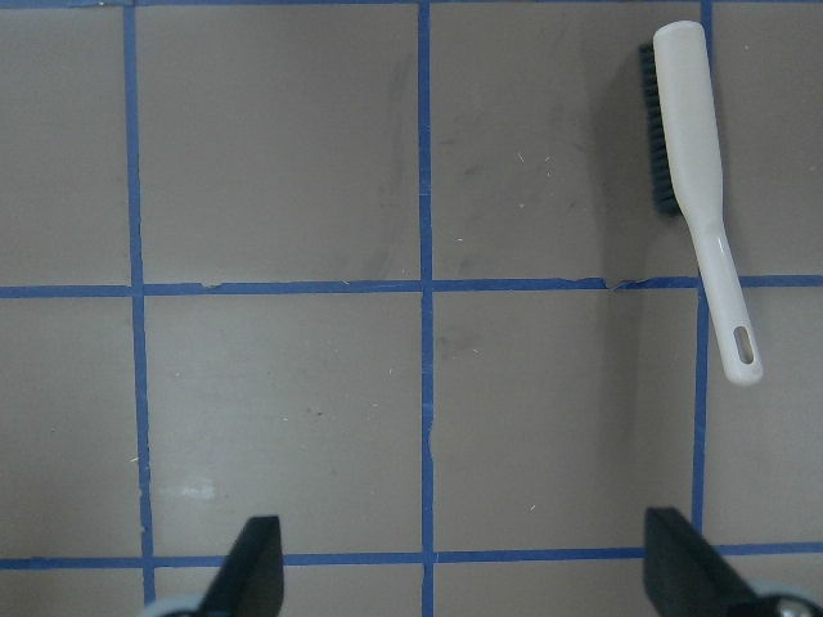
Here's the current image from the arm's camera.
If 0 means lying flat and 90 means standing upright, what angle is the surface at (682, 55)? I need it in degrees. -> 4
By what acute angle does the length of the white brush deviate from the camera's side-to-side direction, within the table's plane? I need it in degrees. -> 80
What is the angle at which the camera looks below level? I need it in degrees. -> 85
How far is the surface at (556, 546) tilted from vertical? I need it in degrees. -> 90
